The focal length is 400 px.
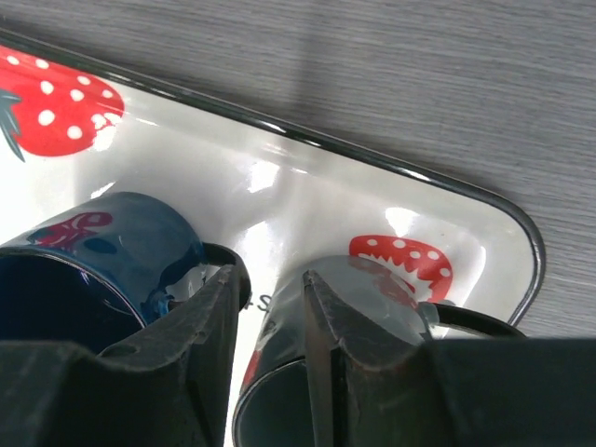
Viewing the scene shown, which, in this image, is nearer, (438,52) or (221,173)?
(438,52)

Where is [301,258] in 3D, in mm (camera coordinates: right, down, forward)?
(2, 19, 224)

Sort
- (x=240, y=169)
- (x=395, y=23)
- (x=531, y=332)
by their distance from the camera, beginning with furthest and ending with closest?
(x=531, y=332), (x=240, y=169), (x=395, y=23)

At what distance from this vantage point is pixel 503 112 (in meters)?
0.194

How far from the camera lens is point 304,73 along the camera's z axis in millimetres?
193

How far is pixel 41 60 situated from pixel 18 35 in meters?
0.018

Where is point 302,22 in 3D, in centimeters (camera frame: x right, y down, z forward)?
(0.2, -9.2, 18.6)

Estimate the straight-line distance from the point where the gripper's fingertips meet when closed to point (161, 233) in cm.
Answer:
6.5

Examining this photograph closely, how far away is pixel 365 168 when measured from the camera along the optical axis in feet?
0.641

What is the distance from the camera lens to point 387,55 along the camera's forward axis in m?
0.188

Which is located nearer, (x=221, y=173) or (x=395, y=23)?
(x=395, y=23)

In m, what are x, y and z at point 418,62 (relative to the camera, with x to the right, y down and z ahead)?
(0.055, -0.074, 0.188)

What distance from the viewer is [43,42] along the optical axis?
190 millimetres

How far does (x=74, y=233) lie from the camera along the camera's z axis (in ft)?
0.484

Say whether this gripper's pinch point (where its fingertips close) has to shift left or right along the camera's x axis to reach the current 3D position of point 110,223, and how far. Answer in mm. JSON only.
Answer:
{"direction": "left", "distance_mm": 69}

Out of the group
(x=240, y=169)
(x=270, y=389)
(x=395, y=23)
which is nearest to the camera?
(x=270, y=389)

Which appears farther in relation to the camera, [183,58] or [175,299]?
[183,58]

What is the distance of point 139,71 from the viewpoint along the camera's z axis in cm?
19.6

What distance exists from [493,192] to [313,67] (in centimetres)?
10.9

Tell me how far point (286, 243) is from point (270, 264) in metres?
0.017

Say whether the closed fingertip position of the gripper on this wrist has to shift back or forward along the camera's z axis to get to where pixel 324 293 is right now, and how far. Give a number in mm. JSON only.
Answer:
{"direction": "back", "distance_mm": 35}

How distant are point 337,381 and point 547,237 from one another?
0.195m

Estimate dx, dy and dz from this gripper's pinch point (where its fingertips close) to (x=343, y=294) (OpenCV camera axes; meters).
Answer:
(0.031, 0.011, 0.027)

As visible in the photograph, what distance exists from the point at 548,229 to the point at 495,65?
0.088 metres

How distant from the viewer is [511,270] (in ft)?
0.682

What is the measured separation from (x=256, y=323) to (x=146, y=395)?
20.1 centimetres

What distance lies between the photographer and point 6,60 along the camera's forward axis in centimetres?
19.2
